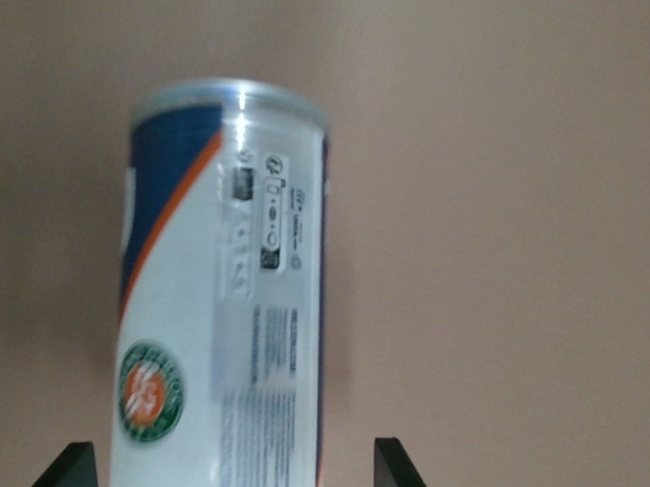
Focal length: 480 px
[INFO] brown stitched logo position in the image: No brown stitched logo visible
[INFO] can position in the image: (221, 333)
[INFO] round red logo pixel: (150, 391)
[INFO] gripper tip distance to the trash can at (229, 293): Trash can not found
